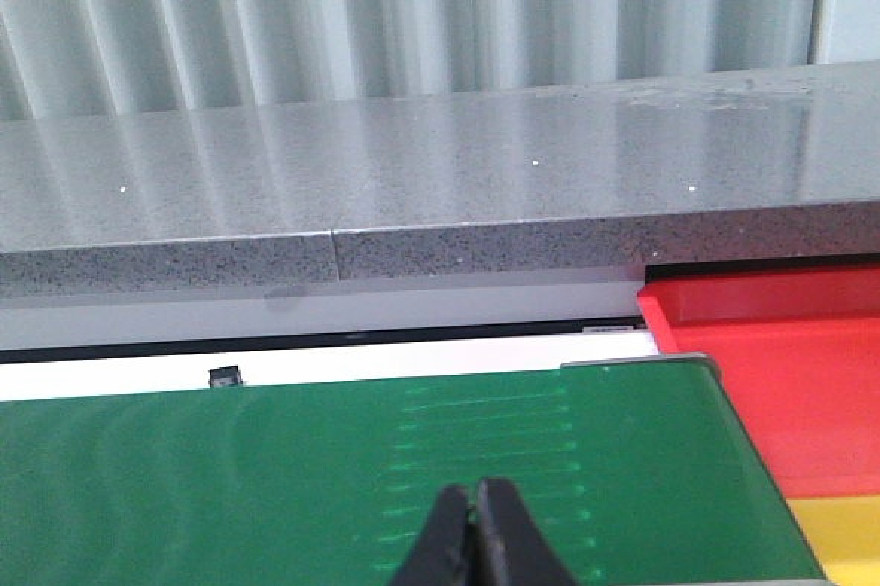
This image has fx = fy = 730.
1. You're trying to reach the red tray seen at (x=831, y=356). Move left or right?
Right, that's it.
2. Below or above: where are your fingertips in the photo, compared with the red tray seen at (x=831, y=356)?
In the photo, the fingertips are below the red tray seen at (x=831, y=356).
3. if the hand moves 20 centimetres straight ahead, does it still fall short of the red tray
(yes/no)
Yes
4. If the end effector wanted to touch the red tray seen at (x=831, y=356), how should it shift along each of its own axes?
Move the gripper 23.6 centimetres to the right, 11.3 centimetres down and 36.5 centimetres forward.
